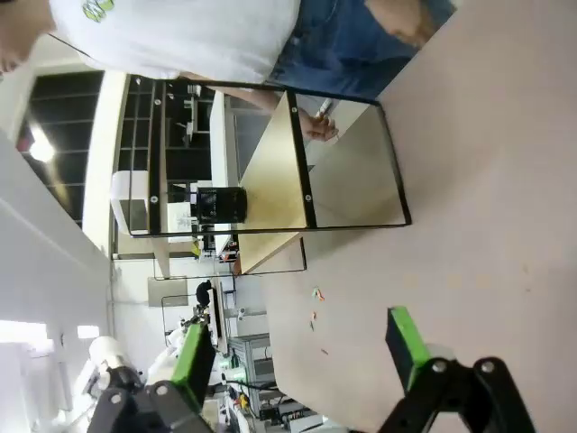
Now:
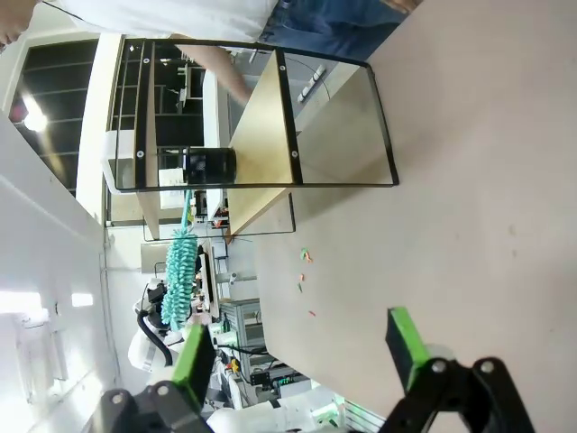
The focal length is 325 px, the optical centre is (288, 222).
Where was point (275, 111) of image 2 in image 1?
[287, 153]
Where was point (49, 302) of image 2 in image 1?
[54, 333]
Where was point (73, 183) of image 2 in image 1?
[79, 214]
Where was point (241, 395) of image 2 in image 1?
[249, 430]
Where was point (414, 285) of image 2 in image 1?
[429, 324]
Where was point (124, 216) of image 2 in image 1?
[132, 249]
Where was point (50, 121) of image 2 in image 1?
[57, 151]
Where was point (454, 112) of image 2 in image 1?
[467, 151]
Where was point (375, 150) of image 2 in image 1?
[387, 189]
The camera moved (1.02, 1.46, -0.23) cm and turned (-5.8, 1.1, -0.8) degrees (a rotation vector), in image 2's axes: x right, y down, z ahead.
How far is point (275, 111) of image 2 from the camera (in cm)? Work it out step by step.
Match in image 1: (287, 153)
Lens distortion: small
With the camera's turn undone = (287, 153) rotated by (5.8, -1.1, 0.8) degrees = (282, 118)
Shift in x = 282 − 275 = 7 px, too small to triangulate
Depth ≈ 41.9 cm
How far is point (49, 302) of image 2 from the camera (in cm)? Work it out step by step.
Match in image 1: (54, 333)
Lens distortion: too large to triangulate
Depth ≈ 279.0 cm
